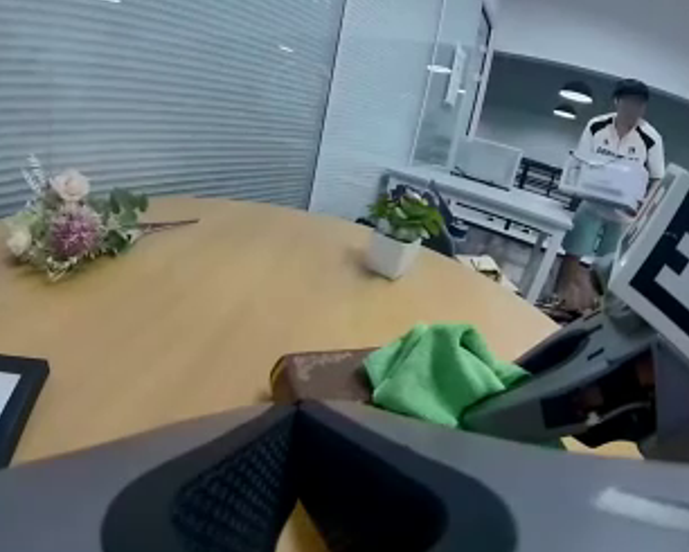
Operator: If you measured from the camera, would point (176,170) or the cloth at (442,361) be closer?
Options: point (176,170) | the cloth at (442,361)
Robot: the cloth at (442,361)
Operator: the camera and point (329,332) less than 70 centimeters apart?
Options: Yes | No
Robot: Yes
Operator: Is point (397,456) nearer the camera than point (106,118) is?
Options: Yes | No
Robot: Yes
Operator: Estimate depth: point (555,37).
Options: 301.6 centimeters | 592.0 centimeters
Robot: 301.6 centimeters
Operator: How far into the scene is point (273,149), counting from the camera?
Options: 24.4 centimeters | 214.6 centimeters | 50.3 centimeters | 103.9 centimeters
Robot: 103.9 centimeters
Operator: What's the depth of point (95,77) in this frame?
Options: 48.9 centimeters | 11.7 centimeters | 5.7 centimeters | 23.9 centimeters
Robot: 48.9 centimeters
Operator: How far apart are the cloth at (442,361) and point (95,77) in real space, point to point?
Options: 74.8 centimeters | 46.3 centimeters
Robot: 74.8 centimeters
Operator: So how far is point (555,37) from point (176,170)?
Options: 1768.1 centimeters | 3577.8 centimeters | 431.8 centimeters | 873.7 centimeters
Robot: 431.8 centimeters
